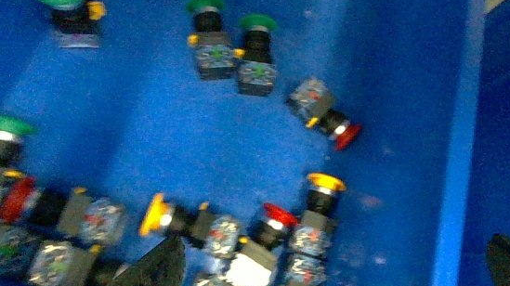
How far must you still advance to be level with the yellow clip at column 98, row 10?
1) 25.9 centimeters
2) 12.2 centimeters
1)
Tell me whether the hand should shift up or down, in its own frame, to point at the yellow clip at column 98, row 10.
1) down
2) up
2)
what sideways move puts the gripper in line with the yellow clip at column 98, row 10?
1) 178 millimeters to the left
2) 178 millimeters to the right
1)
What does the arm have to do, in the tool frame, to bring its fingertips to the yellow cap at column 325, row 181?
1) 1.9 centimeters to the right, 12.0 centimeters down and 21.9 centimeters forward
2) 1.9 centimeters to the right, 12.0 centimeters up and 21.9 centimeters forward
1)
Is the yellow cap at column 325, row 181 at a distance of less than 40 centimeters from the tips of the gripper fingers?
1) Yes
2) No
1)
